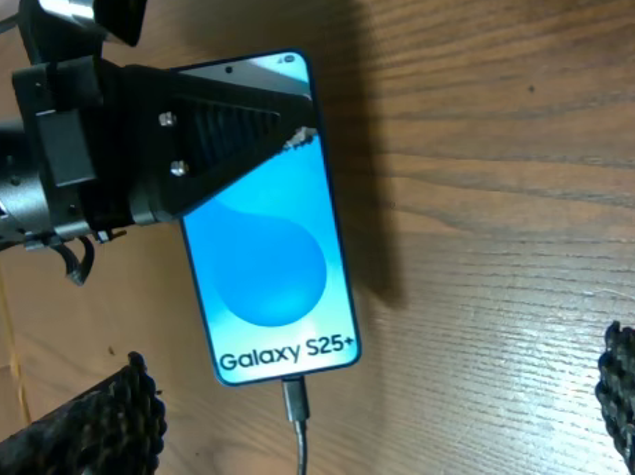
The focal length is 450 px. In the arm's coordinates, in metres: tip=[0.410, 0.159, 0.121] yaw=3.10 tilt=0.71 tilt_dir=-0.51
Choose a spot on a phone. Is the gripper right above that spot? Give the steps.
Phone: pixel (262, 236)
Going straight down, the gripper lands at: (544, 273)
Offset right in the image: about -0.113 m
Offset up in the image: about 0.014 m
Image right, in the arm's axes = (cos(yaw), sin(yaw)) = (cos(3.10), sin(3.10)) = (-0.999, 0.042)
Image up, in the arm's axes = (-sin(yaw), cos(yaw)) = (-0.042, -0.999)
Move = offset right * image right + offset up * image up = -0.113 * (-0.999, 0.042) + 0.014 * (-0.042, -0.999) = (0.112, -0.019) m
New position = tip + move = (0.410, 0.159) + (0.112, -0.019) = (0.522, 0.140) m
Distance to move = sqrt(0.112^2 + (-0.019)^2) = 0.114 m
Lined up (within 0.02 m)? 0.114 >= 0.02, so no
